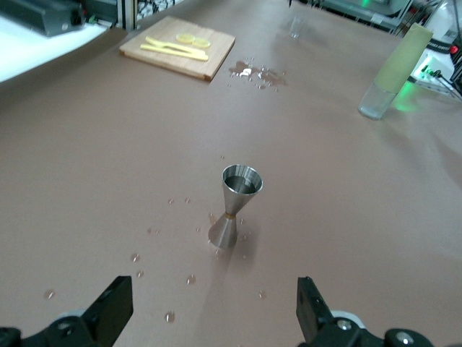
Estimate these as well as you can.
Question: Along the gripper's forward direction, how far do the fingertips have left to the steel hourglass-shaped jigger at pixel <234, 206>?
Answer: Approx. 165 mm

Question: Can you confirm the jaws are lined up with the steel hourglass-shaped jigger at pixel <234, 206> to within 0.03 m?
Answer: Yes

